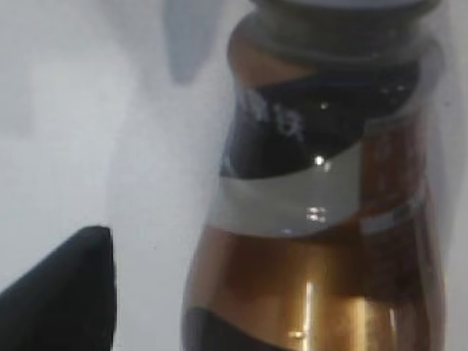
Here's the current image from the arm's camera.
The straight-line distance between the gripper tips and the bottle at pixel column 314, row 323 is 1 centimeter.
